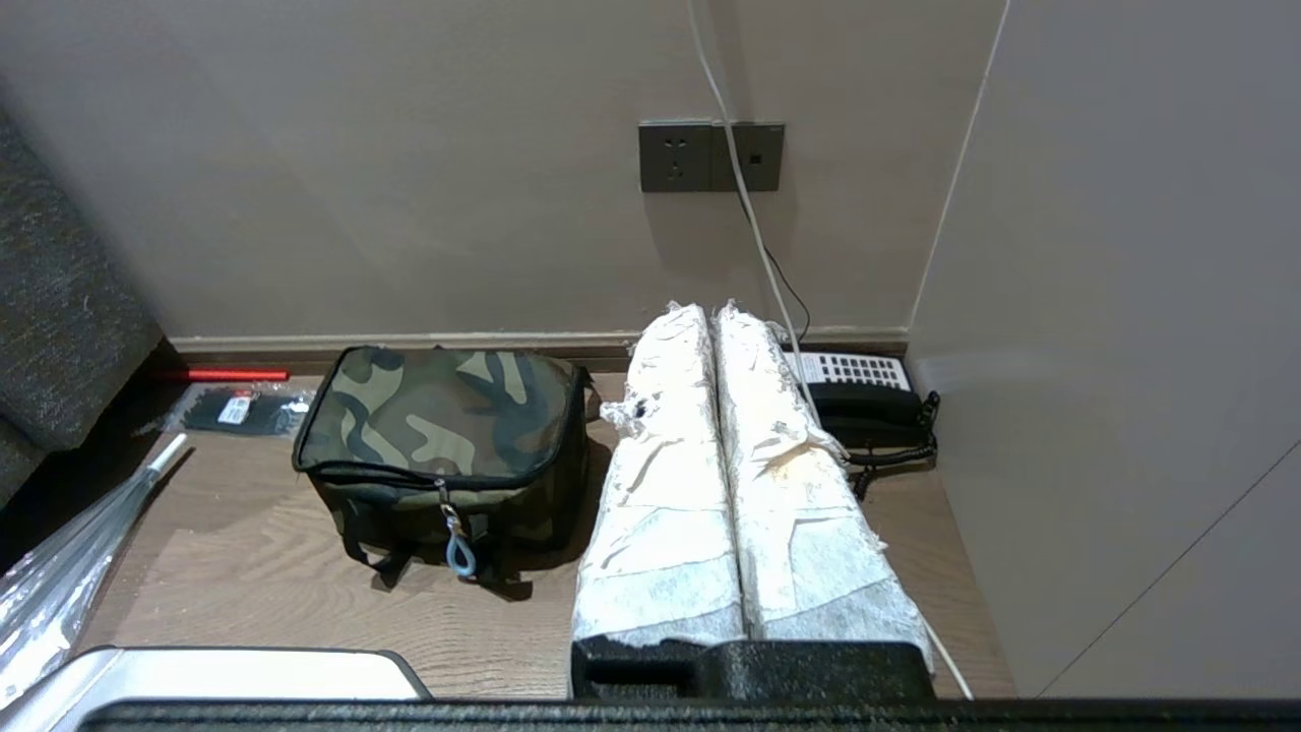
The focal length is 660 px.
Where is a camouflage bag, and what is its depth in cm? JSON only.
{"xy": [443, 417], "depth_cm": 77.7}
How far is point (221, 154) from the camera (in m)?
0.812
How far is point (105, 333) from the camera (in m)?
0.884
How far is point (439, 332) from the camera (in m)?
1.026
